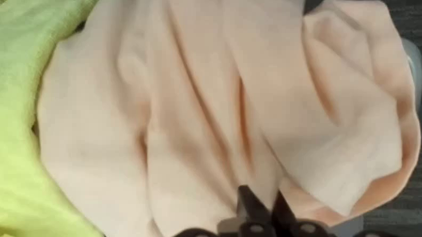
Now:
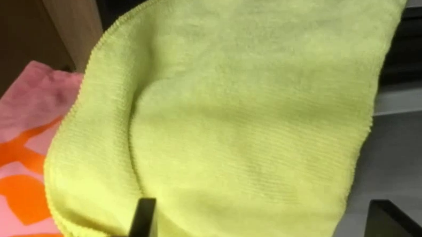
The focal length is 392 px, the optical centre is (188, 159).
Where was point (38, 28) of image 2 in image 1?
out of view
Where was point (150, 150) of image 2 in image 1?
out of view
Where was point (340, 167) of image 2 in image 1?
[16, 132]
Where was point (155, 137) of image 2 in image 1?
out of view
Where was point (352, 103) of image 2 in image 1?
[21, 85]
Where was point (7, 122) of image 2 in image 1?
out of view
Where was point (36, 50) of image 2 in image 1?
out of view
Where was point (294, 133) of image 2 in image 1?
out of view
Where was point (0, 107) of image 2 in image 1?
out of view
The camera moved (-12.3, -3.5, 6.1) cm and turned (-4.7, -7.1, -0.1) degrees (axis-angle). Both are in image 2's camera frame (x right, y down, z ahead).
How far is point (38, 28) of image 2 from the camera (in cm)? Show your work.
In image 1: out of view, so can't triangulate
Estimated depth ≈ 55.3 cm
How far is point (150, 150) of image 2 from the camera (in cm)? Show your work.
In image 1: out of view, so can't triangulate
Estimated depth ≈ 18.6 cm
